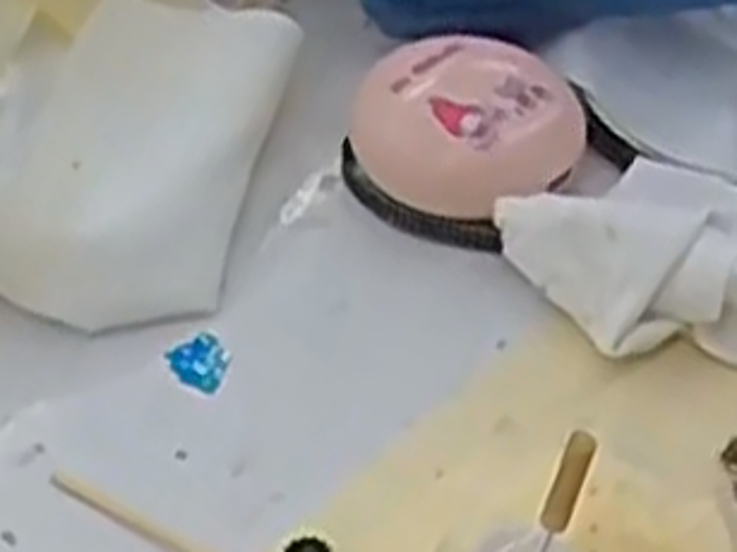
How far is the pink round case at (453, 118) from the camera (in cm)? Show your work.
Edges: (347, 130), (585, 130)
Physical span ≈ 5.1 cm
Span in pixels = 585 − 347 = 238 px
Focal length ≈ 1670 px
Depth = focal length × physical span / span in pixels = 1670 × 5.1 / 238 = 35.8 cm
